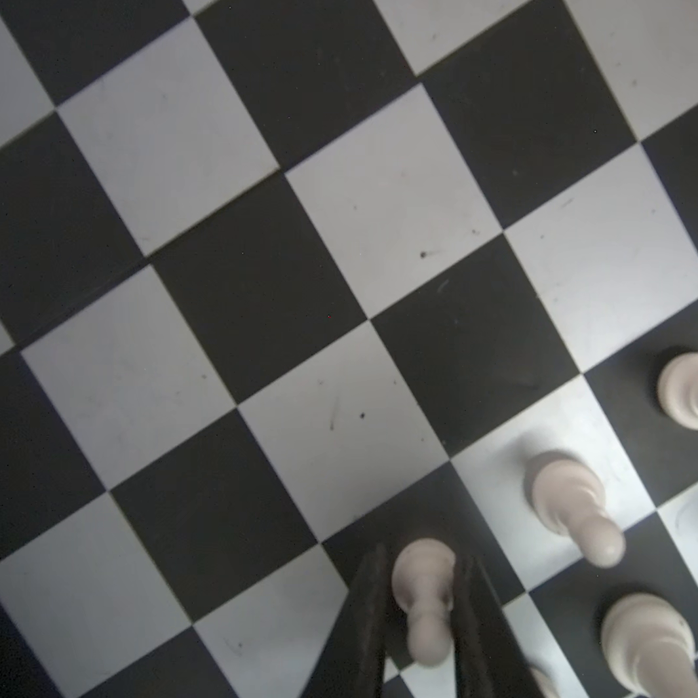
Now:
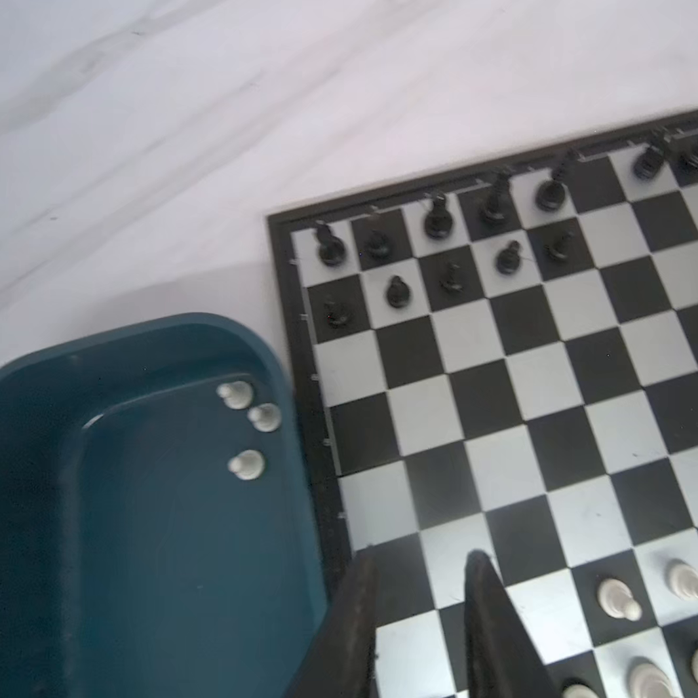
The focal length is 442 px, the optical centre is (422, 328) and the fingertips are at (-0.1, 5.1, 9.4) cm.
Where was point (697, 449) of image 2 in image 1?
[570, 194]
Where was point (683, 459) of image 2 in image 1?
[540, 227]
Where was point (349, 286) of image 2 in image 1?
out of view
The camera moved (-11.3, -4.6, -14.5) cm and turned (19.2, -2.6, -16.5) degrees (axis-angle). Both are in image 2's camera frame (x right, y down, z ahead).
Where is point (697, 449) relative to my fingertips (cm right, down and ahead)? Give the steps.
Match in image 1: (570, 194)
Lens distortion: small
Without the rotation = (570, 194) rotated by (-19.2, 2.6, 16.5) degrees = (599, 393)
Shift in x = 599 - 697 = -98 px
Pixels from centre = 599 - 422 = 177 px
Depth = (focal length · move right - pixels from centre · move ahead) / shift = (442 · (-11.3) - 177 · (-14.5)) / (-98) = (-4994.6 - (-2566.5)) / (-98) = -2428.1 / (-98) = 24.8 cm
Right of the camera ≈ 15.5 cm
Down from the camera ≈ 6.4 cm
From the fingertips = (right, down, depth) - fingertips = (15.5, 6.4, 24.8) - (-0.1, 5.1, 9.4) = (15.6, 1.3, 15.4) cm
Between the fingers? no
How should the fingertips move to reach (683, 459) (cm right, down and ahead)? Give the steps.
Match in image 1: (540, 227)
Lens distortion: small
Without the rotation = (540, 227) rotated by (-19.2, 2.6, 16.5) degrees = (564, 416)
Shift in x = 564 - 683 = -119 px
Pixels from centre = 564 - 422 = 142 px
Depth = (focal length · move right - pixels from centre · move ahead) / shift = (442 · (-11.3) - 142 · (-14.5)) / (-119) = (-4994.6 - (-2059)) / (-119) = -2935.6 / (-119) = 24.7 cm
Right of the camera ≈ 14.7 cm
Down from the camera ≈ 6.8 cm
From the fingertips = (right, down, depth) - fingertips = (14.7, 6.8, 24.7) - (-0.1, 5.1, 9.4) = (14.8, 1.7, 15.3) cm
Between the fingers? no
